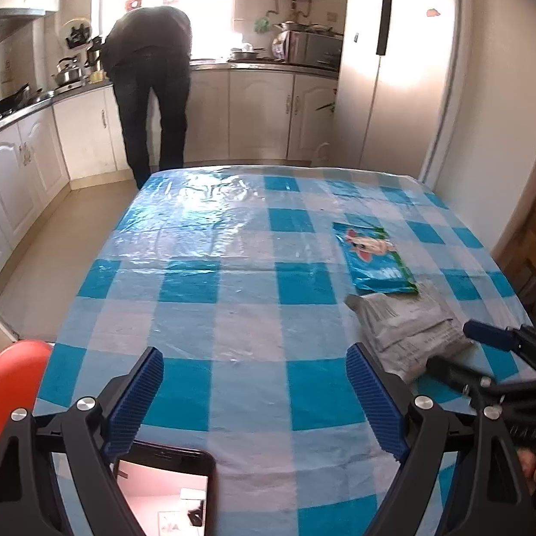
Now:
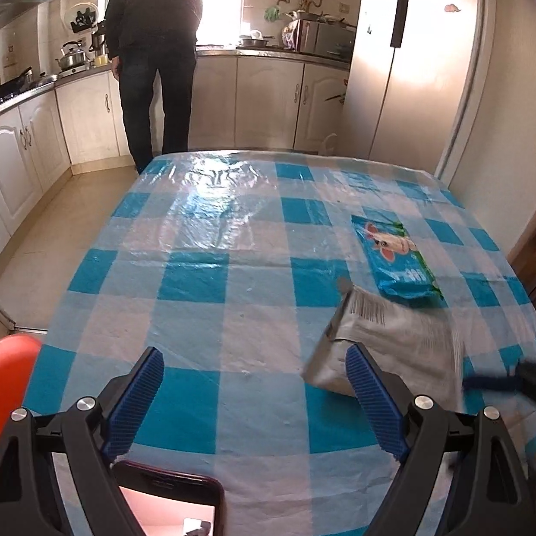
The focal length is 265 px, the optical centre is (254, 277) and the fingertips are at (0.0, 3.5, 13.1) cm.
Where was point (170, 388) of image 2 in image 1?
[169, 376]
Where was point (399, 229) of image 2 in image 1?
[379, 232]
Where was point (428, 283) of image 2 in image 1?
[404, 280]
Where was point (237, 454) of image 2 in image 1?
[227, 430]
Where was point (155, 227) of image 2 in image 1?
[154, 239]
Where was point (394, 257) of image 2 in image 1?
[371, 257]
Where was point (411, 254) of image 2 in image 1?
[389, 255]
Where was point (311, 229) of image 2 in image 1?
[295, 236]
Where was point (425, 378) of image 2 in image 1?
[399, 364]
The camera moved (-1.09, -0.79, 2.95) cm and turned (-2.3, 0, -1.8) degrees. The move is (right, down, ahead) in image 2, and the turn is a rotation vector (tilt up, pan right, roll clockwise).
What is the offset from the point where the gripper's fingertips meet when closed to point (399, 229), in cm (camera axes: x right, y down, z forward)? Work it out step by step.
Match in image 1: (379, 232)
Lens distortion: too large to triangulate
Depth ≈ 28.6 cm
Right of the camera ≈ 17.7 cm
Down from the camera ≈ -5.9 cm
Offset = (right, down, depth) - fingertips = (17.7, -5.9, 28.6) - (0.0, 3.5, 13.1) = (17.7, -9.4, 15.5) cm
Is that point where the fingertips would close? no
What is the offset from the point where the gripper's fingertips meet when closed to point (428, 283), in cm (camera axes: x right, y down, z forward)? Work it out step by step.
Match in image 1: (404, 280)
Lens distortion: too large to triangulate
Depth ≈ 21.3 cm
Right of the camera ≈ 16.6 cm
Down from the camera ≈ 0.6 cm
Offset = (right, down, depth) - fingertips = (16.6, 0.6, 21.3) - (0.0, 3.5, 13.1) = (16.6, -2.9, 8.2) cm
Is that point where the fingertips would close? no
